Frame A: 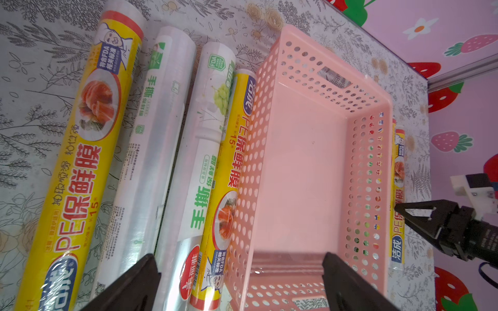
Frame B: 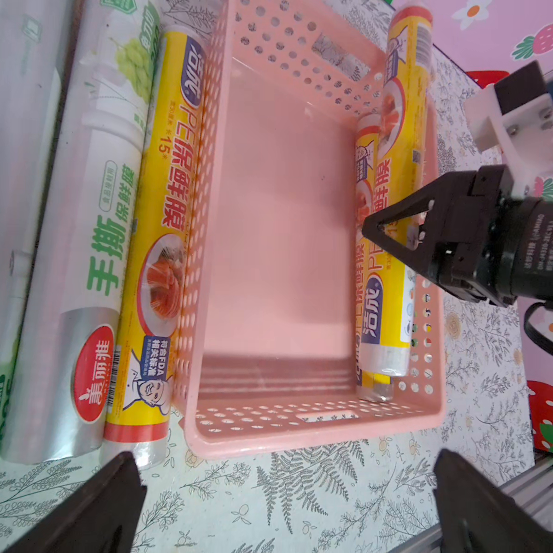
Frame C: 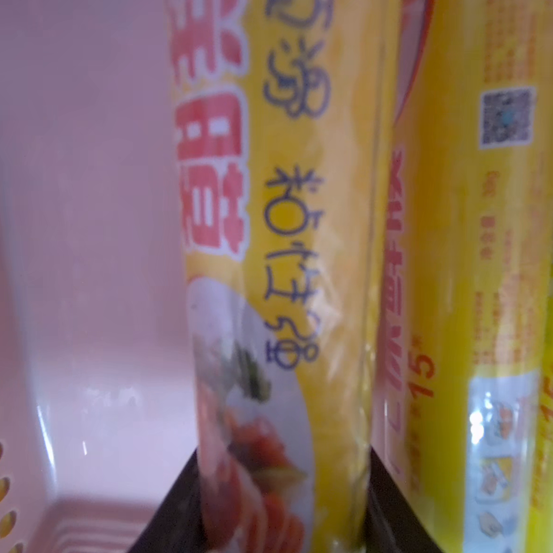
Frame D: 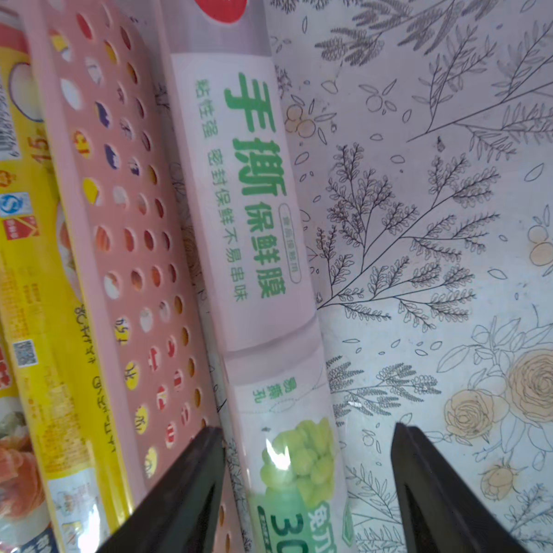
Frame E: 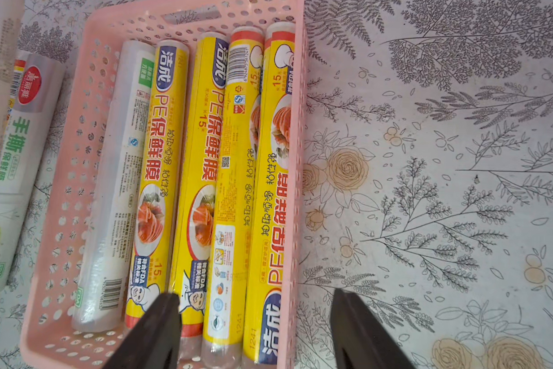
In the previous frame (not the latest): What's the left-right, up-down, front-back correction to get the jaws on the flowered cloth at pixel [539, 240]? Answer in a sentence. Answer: The flowered cloth at pixel [539, 240] is 0.120m to the right, 0.030m up and 0.089m forward.
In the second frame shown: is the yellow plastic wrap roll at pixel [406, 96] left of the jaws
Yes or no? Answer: no
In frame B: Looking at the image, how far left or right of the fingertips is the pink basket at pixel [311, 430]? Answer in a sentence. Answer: I'd say 0.012m to the right.
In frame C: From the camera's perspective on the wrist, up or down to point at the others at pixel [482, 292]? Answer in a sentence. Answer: Move the hand up.
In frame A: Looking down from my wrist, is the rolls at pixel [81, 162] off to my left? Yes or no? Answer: yes
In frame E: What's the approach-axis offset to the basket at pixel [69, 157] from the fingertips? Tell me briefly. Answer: 0.226m in the pointing direction.
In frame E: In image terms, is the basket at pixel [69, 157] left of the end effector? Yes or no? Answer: yes
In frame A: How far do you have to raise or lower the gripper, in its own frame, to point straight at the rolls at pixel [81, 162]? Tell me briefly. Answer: 0.015m up.
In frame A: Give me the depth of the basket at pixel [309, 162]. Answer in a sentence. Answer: The camera is 0.325m from the basket at pixel [309, 162].
